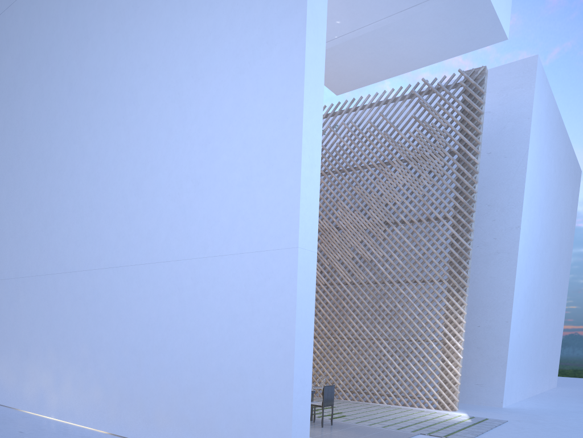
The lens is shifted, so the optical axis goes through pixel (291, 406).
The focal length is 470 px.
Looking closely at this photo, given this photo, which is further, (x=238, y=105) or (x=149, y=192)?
(x=149, y=192)

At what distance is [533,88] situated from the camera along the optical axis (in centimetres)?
614

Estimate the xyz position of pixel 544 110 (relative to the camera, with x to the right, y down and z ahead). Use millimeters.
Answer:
(3592, -4214, 6664)

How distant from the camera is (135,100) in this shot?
342cm

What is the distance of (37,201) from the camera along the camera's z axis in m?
4.42

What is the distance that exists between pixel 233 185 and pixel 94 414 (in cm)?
236

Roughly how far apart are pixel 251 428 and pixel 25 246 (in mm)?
3354

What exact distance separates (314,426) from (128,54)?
336 centimetres

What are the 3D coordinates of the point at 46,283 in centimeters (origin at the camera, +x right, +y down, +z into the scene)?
(-234, -118, 446)

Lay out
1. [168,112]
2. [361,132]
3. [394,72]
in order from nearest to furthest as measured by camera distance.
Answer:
[168,112]
[394,72]
[361,132]

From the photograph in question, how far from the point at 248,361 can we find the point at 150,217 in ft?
4.67

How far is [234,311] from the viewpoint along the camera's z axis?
3031mm

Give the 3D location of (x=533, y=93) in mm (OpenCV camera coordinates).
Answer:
(3168, -4108, 6141)

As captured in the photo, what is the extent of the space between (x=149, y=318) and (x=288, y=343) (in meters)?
1.35

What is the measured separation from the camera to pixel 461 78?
21.8 ft

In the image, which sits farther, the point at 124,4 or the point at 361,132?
the point at 361,132

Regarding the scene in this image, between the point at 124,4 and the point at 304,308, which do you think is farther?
the point at 124,4

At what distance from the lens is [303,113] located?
258 centimetres

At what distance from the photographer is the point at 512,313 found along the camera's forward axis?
6566mm

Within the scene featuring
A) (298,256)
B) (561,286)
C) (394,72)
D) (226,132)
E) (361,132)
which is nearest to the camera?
(298,256)

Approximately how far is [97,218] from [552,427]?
5.02 meters

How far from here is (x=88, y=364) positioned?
415cm

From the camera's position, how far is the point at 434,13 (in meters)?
4.44
